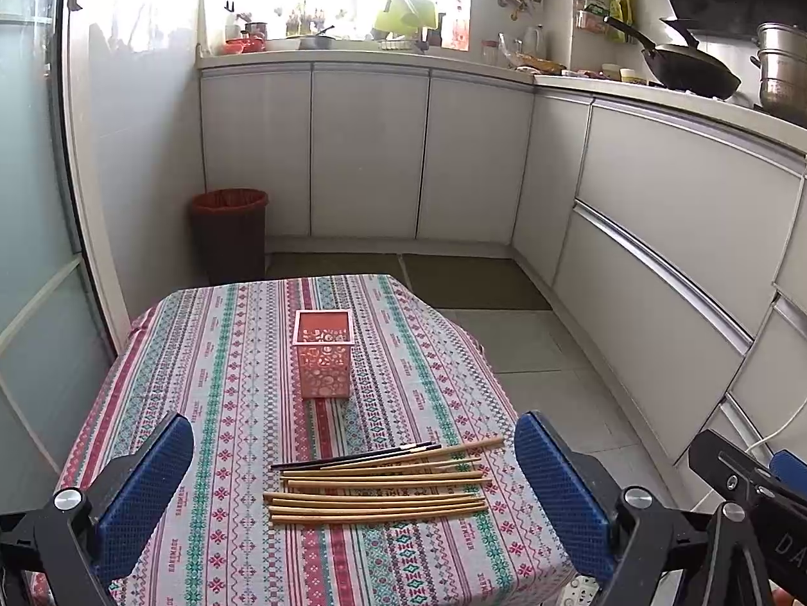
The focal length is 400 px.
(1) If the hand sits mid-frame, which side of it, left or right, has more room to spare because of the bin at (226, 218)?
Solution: Right.
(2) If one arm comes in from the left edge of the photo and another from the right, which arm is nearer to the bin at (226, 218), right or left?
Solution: Left.
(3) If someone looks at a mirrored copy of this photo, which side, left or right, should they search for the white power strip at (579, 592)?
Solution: Left.
